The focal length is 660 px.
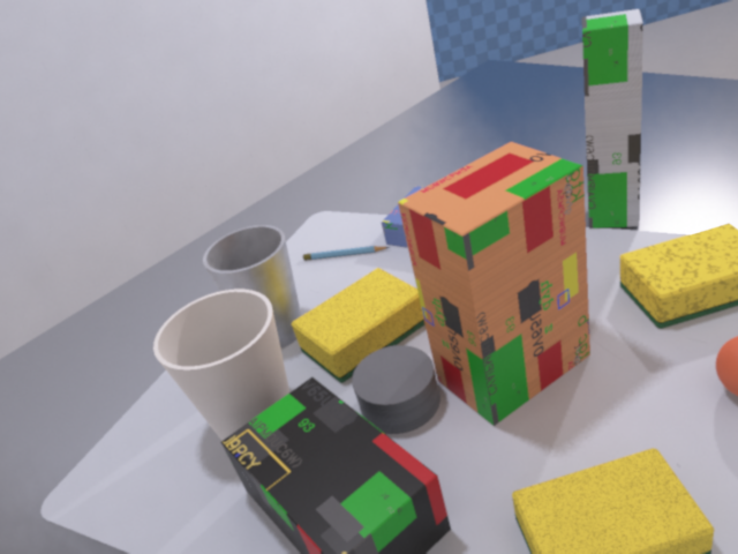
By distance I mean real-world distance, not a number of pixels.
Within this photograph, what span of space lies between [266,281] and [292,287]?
0.035 meters

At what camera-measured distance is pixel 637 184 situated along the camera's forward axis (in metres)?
0.592

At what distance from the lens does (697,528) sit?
0.344m

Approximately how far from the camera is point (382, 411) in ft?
1.529

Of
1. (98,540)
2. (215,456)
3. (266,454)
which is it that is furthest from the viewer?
(215,456)

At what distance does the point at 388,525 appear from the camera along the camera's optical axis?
36.2 centimetres

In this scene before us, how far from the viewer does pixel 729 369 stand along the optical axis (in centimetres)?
41.9

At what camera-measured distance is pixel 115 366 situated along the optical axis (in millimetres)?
623

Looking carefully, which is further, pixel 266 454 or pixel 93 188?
pixel 93 188

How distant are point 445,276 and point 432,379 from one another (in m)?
0.095

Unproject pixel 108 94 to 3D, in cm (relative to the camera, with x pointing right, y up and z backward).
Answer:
(-31.3, 22.0, -80.6)

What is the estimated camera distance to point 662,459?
15.02 inches

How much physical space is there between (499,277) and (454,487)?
0.142 meters

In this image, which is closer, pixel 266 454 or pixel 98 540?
pixel 266 454

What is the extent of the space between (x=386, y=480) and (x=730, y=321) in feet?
0.984

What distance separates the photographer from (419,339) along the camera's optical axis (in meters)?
0.556

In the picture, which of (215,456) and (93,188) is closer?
(215,456)

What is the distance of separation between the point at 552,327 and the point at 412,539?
6.80 inches

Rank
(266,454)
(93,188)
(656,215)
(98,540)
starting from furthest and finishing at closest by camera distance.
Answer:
(93,188)
(656,215)
(98,540)
(266,454)

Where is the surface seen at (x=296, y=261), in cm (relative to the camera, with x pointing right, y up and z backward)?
(-7.6, 1.7, -70.2)

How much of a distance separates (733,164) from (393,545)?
0.540 metres

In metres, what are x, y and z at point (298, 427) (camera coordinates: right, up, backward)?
(-0.046, -0.098, -0.430)

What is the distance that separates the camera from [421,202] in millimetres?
412
